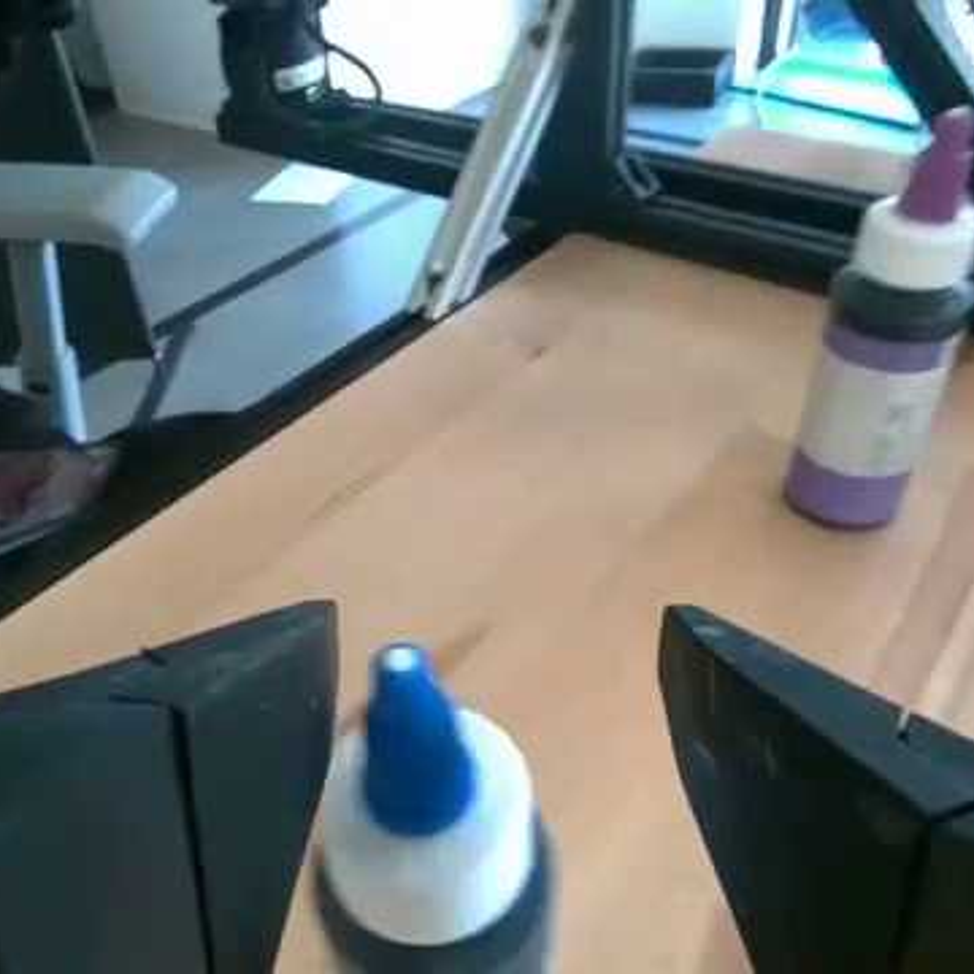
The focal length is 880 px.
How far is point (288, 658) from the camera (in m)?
0.088
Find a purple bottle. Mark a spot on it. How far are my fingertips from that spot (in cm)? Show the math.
Where the fingertips would meet: at (513, 635), depth ≈ 10.9 cm
Purple bottle: at (877, 366), depth ≈ 23.7 cm
Forward = object depth - fingertip depth = 23.7 - 10.9 = 12.8 cm
Right of the fingertips ≈ 11.1 cm
Down from the fingertips ≈ -5.1 cm
Distance = √(forward² + right² + down²) = √(12.8² + 11.1² + (-5.1)²) = 17.7 cm
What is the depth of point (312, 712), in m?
0.089
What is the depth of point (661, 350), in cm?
35.8
